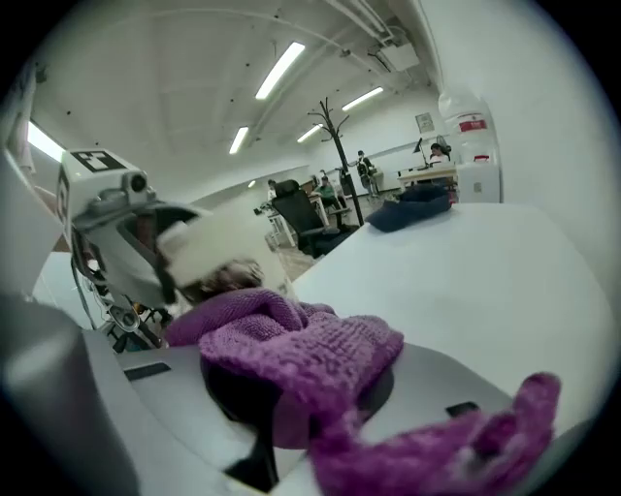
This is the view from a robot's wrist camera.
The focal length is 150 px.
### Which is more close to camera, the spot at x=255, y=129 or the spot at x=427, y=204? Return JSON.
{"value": "spot at x=427, y=204"}

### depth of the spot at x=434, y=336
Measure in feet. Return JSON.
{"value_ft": 0.4}

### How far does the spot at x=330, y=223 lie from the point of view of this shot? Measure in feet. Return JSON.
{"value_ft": 12.4}

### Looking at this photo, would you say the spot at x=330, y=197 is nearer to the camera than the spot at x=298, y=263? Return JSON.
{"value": false}

